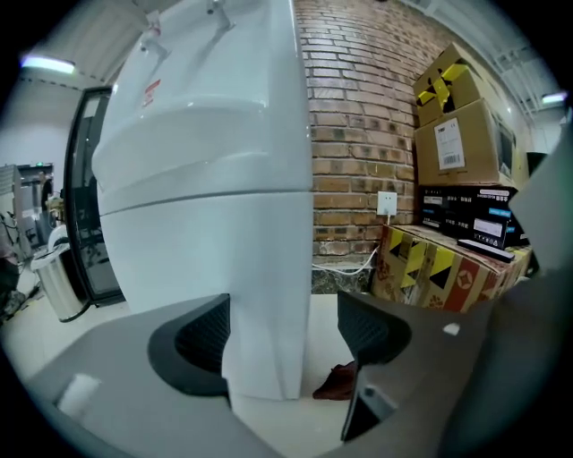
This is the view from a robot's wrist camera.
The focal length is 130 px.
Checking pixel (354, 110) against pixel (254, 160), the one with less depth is pixel (254, 160).
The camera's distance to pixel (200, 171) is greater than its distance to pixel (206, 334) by 2.2 cm.
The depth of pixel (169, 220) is 7.9 cm.
